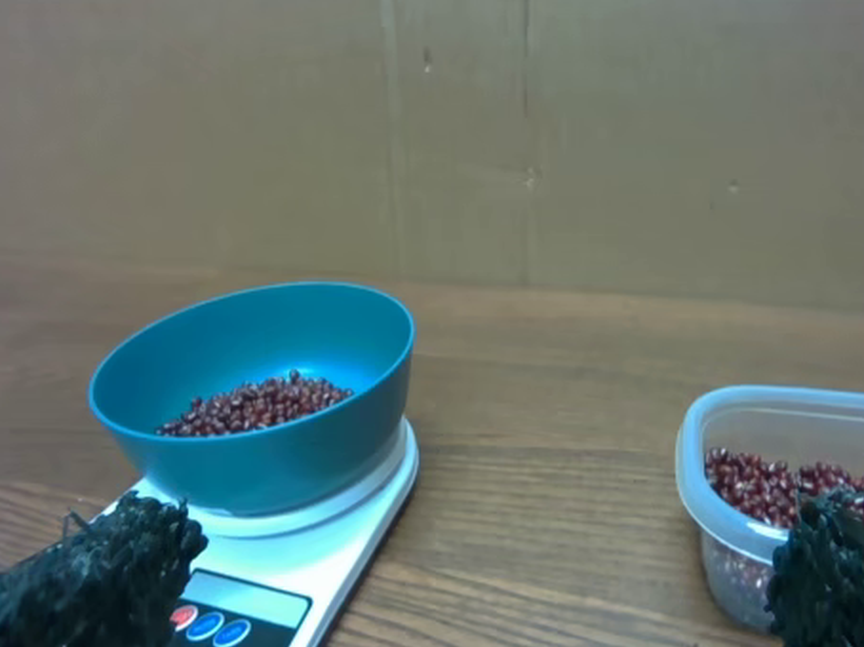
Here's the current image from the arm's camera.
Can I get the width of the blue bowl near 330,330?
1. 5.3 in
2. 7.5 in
1

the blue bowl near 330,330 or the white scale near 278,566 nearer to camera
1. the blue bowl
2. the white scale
2

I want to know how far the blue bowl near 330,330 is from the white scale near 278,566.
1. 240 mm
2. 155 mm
2

